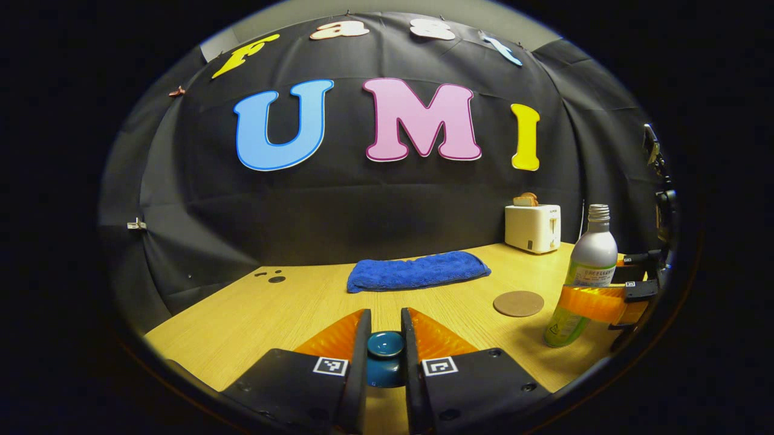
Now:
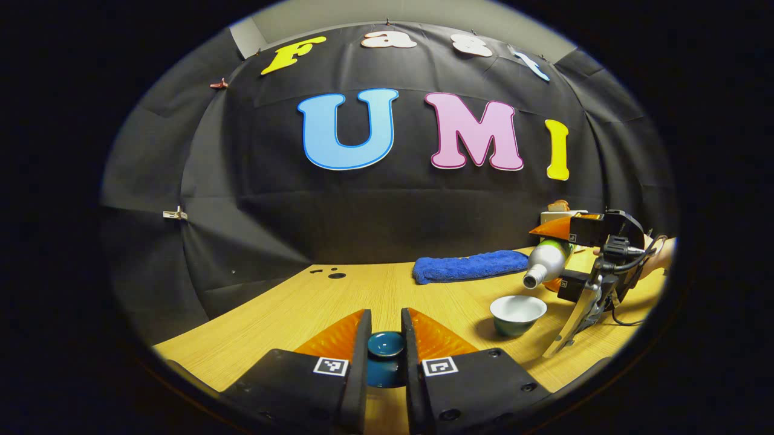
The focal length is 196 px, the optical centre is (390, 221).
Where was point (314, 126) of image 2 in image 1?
[247, 127]
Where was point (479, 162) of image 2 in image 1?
[424, 152]
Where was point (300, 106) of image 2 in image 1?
[236, 107]
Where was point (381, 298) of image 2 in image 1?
[308, 305]
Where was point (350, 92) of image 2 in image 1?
[284, 88]
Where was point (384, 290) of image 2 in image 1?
[314, 297]
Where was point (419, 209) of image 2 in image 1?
[356, 207]
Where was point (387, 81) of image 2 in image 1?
[325, 71]
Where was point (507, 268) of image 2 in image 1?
[452, 277]
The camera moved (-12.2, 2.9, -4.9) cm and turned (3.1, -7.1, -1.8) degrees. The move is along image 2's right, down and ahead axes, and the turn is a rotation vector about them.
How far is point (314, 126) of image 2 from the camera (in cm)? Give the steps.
Same point in image 1: (247, 127)
Lens distortion: too large to triangulate
Depth by eye ≈ 51.3 cm
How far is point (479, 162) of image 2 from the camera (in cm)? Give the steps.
Same point in image 1: (424, 152)
Lens distortion: too large to triangulate
Depth by eye ≈ 58.0 cm
